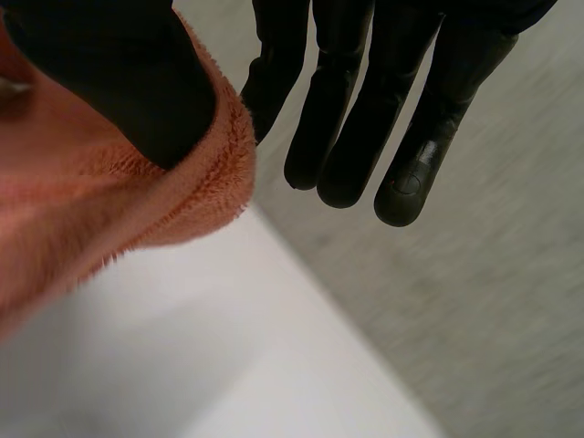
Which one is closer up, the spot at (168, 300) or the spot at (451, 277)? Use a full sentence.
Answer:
When the spot at (168, 300) and the spot at (451, 277) are compared by distance to the camera, the closer is the spot at (168, 300).
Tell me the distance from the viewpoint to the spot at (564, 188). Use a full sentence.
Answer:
Seen from the camera, the spot at (564, 188) lies at a depth of 22.0 in.
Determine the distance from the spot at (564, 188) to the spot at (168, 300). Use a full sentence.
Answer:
The distance from the spot at (564, 188) to the spot at (168, 300) is 23.7 in.
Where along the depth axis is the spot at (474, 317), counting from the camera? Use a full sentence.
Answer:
Seen from the camera, the spot at (474, 317) lies at a depth of 24.7 in.
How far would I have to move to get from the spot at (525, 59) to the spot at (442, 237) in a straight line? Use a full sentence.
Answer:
Between the spot at (525, 59) and the spot at (442, 237), the distance is 12.2 in.
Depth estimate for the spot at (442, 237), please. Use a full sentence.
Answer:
In this image, the depth of the spot at (442, 237) is roughly 25.0 in.
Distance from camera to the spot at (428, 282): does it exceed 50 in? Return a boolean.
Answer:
False
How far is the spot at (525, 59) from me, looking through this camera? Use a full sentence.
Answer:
The camera depth at the spot at (525, 59) is 22.0 in.
